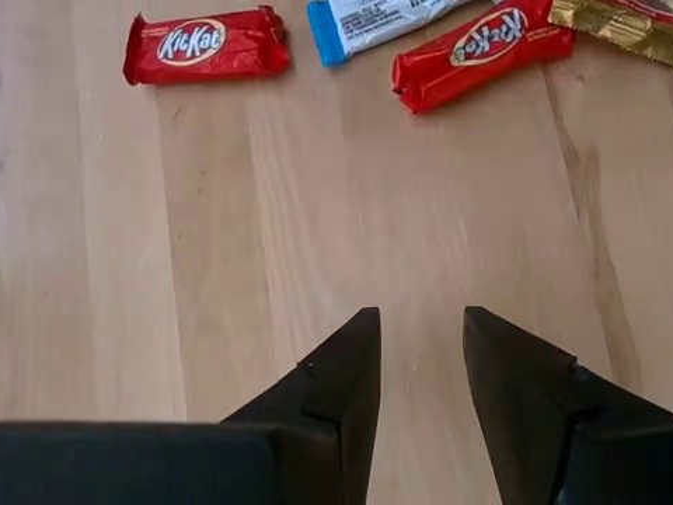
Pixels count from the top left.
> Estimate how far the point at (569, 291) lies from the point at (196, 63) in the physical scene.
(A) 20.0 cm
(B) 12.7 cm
(A) 20.0 cm
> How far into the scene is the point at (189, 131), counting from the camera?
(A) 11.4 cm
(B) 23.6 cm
(B) 23.6 cm
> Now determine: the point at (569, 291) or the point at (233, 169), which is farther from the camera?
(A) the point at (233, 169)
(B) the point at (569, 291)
(A) the point at (233, 169)
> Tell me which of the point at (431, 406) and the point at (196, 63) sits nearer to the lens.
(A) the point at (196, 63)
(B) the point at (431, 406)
(B) the point at (431, 406)
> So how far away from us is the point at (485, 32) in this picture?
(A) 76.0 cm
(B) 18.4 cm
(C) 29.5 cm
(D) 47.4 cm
(B) 18.4 cm
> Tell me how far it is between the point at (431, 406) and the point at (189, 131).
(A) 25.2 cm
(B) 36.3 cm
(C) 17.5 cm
(C) 17.5 cm
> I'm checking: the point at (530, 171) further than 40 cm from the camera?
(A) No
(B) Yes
(A) No
